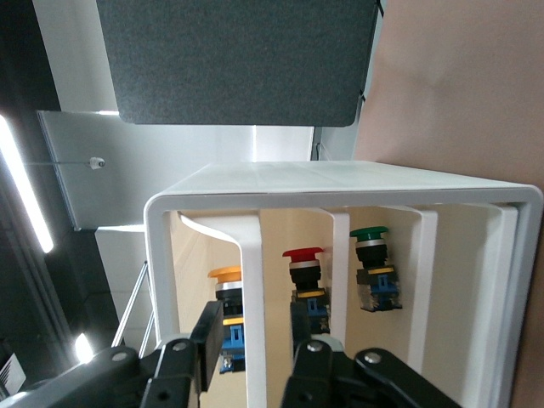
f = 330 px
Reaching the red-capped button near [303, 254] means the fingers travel 4 cm to the right, 1 cm up and 14 cm forward.
